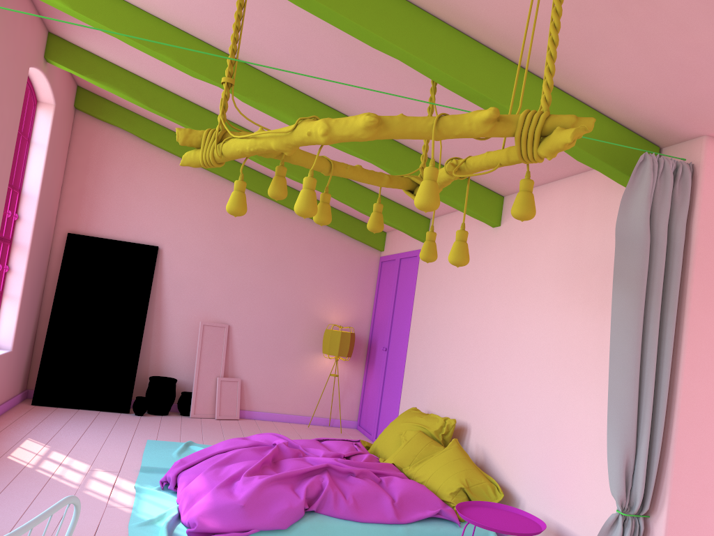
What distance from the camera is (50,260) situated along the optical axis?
26.6ft

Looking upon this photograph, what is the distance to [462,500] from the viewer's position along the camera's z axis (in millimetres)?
4788

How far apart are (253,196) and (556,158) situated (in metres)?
5.20

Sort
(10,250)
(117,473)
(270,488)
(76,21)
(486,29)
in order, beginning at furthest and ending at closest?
(10,250) > (76,21) > (117,473) > (270,488) > (486,29)

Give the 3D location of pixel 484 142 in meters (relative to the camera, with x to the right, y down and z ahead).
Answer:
(0.99, -1.03, 4.78)

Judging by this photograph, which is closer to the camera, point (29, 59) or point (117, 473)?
point (117, 473)

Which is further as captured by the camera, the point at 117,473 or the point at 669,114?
the point at 117,473

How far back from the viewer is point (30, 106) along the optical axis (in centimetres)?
700

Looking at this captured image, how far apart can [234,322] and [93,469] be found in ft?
11.6

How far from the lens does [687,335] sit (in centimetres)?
344

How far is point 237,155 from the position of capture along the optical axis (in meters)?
2.95

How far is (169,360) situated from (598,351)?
19.9ft

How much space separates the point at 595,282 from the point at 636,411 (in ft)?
3.62

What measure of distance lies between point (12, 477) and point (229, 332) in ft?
13.0

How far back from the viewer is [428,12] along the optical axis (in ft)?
11.3

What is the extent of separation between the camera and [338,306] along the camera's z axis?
359 inches

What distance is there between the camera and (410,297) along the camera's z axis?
783cm

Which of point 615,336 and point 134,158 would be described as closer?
point 615,336

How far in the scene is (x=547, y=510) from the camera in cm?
439

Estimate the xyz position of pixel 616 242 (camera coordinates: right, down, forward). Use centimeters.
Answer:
(148, -19, 353)

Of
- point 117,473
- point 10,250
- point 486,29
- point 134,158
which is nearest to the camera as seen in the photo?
point 486,29

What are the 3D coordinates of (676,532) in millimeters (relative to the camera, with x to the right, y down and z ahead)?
(1750, 1406, 3385)

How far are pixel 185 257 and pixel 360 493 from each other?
5.02m
